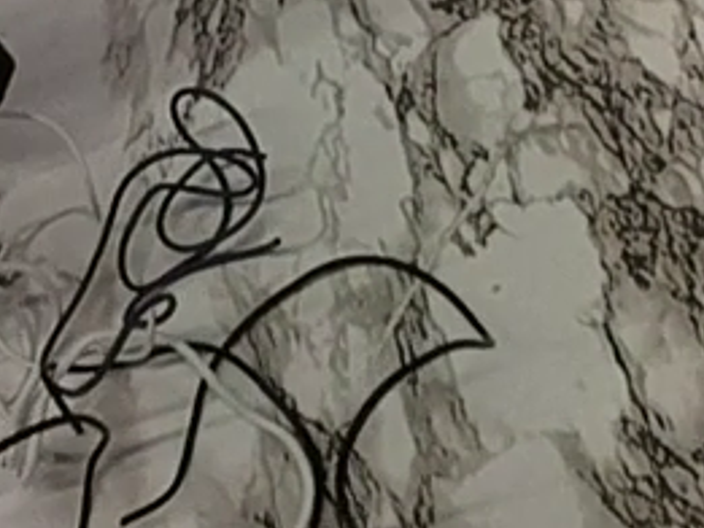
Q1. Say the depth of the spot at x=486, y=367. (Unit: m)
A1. 0.210

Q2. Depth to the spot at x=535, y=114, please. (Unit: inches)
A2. 9.1

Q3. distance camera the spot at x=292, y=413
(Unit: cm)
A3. 21.8

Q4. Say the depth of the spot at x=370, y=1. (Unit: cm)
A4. 25.6

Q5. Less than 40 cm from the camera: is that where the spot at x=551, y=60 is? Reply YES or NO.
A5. YES.

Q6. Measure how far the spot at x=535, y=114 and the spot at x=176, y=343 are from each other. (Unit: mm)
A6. 107

